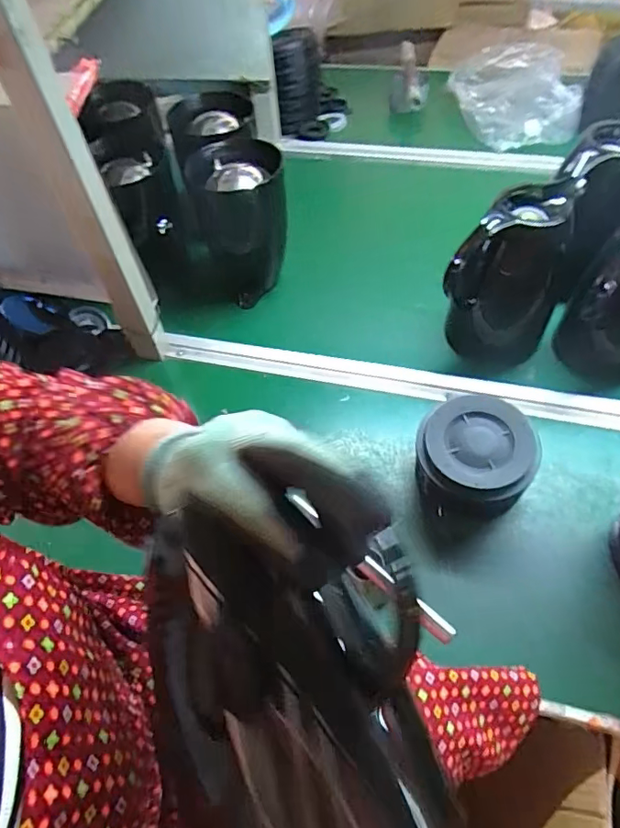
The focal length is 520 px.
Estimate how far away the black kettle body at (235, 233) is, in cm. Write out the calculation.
Edges: (211, 146), (253, 306)
Actual span ≈ 23.9 cm
Span in pixels = √((253 − 211)² + (306 − 146)²) = 165 px
Depth = focal length × actual span / span in pixels = 520 × 23.9 / 165 = 75.3 cm
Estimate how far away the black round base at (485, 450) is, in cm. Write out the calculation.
Edges: (478, 394), (478, 520)
Actual span ≈ 13.8 cm
Span in pixels = 520 − 394 = 126 px
Depth = focal length × actual span / span in pixels = 520 × 13.8 / 126 = 57.0 cm
